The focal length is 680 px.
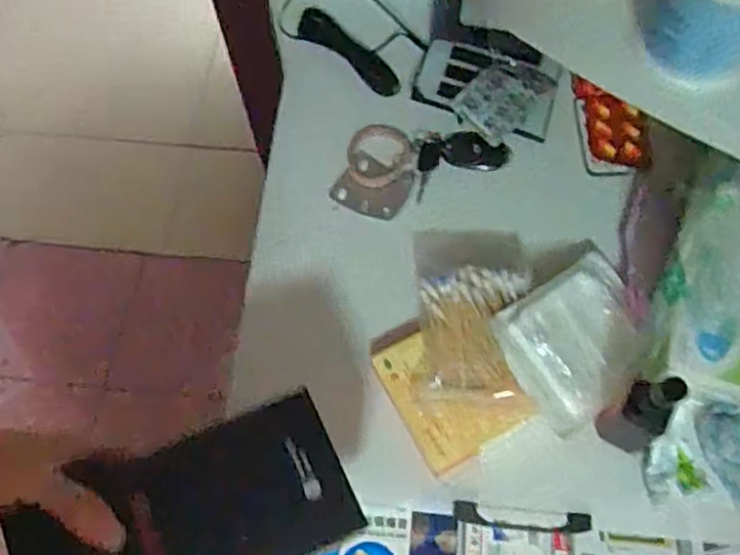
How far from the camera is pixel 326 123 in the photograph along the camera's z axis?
0.651 meters

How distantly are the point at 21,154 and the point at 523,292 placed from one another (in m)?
1.456

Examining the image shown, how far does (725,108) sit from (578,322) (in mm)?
285

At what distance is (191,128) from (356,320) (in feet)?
3.791

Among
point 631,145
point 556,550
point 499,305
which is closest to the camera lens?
point 499,305

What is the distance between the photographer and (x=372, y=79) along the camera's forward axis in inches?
26.17

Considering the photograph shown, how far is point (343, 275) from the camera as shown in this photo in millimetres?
616

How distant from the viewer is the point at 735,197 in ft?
1.497

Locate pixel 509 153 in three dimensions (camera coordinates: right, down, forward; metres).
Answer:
(0.127, -0.112, 0.615)

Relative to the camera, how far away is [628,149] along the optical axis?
60.8cm

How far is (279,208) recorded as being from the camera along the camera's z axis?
2.055 feet

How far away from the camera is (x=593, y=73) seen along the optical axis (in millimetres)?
251

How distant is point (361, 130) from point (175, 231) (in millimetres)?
1143

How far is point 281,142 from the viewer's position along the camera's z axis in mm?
654

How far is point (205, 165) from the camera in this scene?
1621 mm

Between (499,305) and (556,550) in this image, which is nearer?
(499,305)

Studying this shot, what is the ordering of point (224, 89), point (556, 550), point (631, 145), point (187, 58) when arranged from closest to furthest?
point (631, 145), point (556, 550), point (224, 89), point (187, 58)

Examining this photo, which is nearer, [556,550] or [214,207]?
[556,550]

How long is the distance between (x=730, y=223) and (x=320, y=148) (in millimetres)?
357

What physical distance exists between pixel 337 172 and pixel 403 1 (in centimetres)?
20.7

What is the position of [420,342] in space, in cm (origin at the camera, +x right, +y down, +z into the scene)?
(3.9, 5.0, 52.2)

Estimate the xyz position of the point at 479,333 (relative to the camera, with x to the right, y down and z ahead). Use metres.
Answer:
(0.081, 0.042, 0.502)
